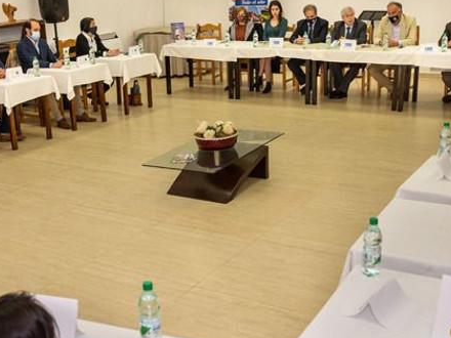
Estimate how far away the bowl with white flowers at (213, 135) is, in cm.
522.3
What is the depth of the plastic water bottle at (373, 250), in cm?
257.4
